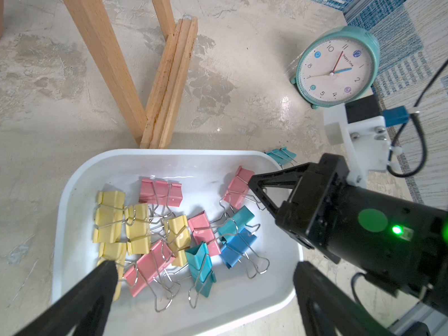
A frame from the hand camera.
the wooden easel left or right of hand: Left
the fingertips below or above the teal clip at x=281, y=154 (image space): Below
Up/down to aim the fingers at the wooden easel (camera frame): Up
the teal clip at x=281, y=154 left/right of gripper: Right
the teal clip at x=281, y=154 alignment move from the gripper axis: Right 0.128 m and down 0.048 m
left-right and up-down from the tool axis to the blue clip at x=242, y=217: Right 0.046 m and down 0.091 m
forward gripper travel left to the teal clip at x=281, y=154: 0.237 m
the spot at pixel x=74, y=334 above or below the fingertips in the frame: Below
